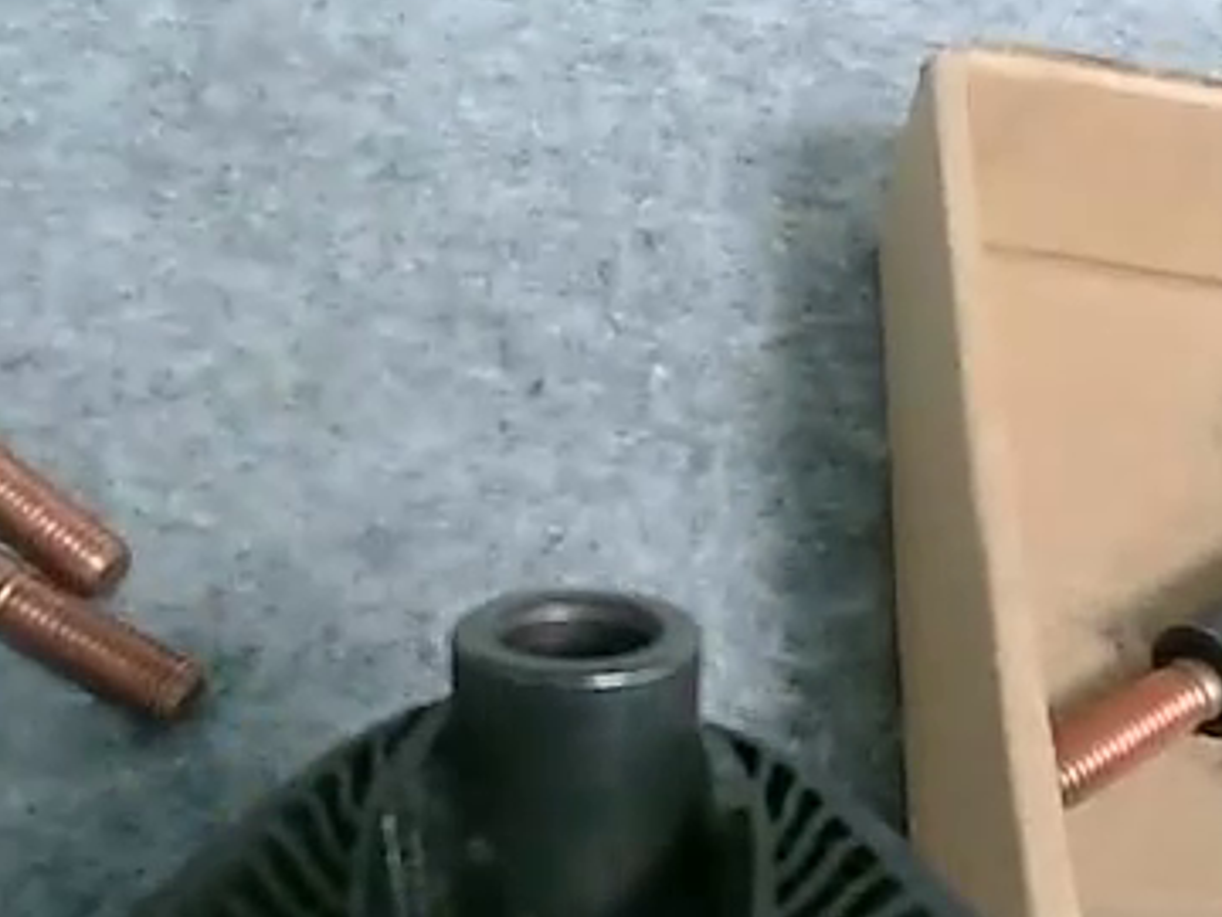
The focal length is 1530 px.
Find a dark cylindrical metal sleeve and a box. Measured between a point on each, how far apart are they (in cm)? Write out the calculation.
Dark cylindrical metal sleeve: at (571, 748), depth ≈ 11.0 cm
Box: at (1199, 317), depth ≈ 27.6 cm
Gap in the image plane ≈ 11.4 cm
Depth gap = 27.6 - 11.0 = 16.6 cm
Distance = √(gap in the image plane² + depth gap²) = √(11.4² + 16.6²) = 20.1 cm
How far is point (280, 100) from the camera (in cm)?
27.1
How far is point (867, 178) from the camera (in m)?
0.287
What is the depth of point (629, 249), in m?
0.264
